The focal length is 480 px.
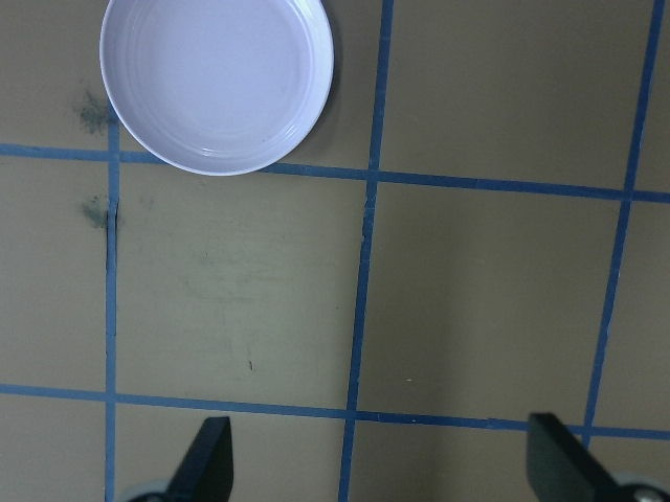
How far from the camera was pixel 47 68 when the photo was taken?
43.4 centimetres

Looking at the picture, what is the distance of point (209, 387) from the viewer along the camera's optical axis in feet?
1.574

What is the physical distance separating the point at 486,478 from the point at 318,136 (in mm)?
383

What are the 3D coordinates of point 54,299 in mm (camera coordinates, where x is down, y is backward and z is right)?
(50, -466, -276)

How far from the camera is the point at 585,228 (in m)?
0.458

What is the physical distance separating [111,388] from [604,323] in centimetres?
49.0

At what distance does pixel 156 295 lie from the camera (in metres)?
0.466

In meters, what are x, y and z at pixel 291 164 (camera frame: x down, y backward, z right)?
(-0.077, -0.448, -0.046)

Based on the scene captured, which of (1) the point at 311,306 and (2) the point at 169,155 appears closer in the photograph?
(2) the point at 169,155

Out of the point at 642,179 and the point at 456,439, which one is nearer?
the point at 642,179

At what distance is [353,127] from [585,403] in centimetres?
35.7

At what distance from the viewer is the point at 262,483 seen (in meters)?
0.495

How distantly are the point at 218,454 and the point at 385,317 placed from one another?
349 millimetres

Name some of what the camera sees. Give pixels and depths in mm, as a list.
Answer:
- lavender plate (216, 85): 435 mm

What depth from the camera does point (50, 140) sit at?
44.4 centimetres

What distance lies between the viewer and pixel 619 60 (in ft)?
1.428

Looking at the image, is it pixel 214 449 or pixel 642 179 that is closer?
pixel 214 449

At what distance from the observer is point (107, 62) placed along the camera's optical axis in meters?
0.412
